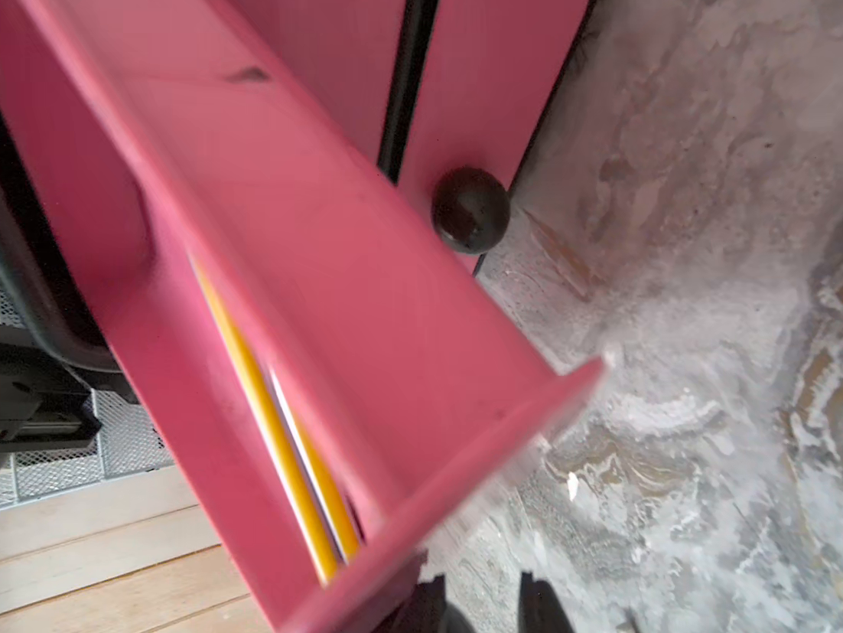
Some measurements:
For the round black knob @ [471, 200], the width is 2.7 cm.
